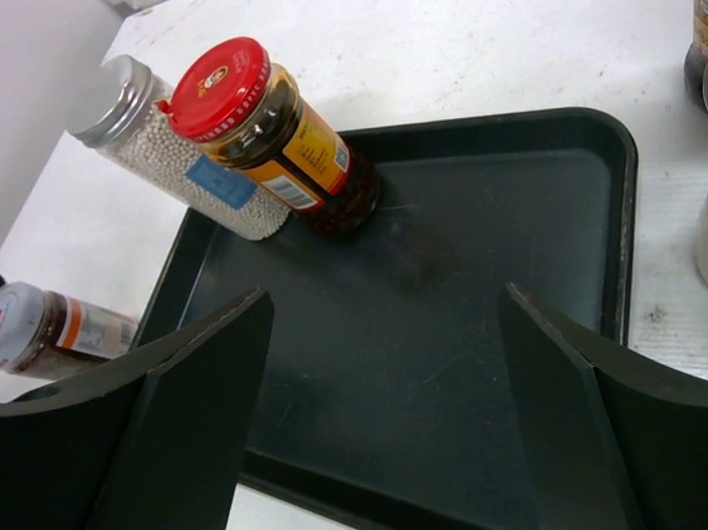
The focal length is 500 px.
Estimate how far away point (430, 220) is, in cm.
32.5
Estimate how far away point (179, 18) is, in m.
0.657
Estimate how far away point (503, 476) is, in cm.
23.8
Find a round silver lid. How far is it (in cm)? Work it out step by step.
Pixel: (117, 91)
Opposite edges: (78, 138), (141, 63)
Size in the image = sqrt((141 - 78)^2 + (138 - 63)^2) = 98 px
Physical size: about 5.6 cm
Distance from the camera = focal length * physical size / size in the image = 500 * 5.6 / 98 = 28.6 cm
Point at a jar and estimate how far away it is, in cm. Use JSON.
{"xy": [238, 106], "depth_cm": 24.5}
